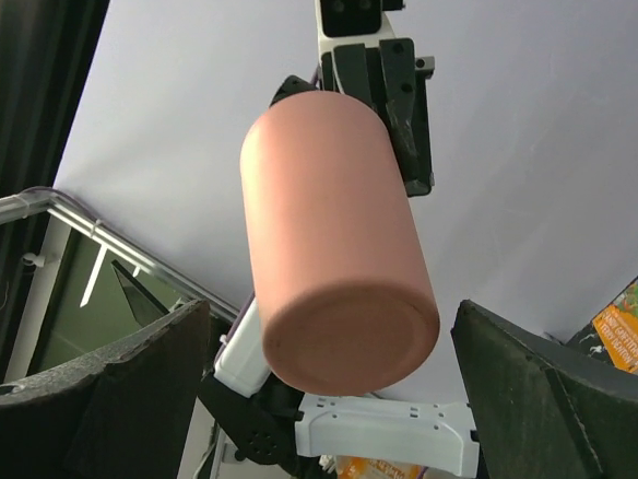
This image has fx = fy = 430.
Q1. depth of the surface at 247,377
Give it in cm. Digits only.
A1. 45.6

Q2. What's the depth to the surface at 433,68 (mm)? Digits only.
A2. 286

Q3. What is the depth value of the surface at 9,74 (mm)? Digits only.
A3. 1984

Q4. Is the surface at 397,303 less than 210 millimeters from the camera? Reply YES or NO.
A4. YES.

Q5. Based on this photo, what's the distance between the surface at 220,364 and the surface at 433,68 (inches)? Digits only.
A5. 14.1

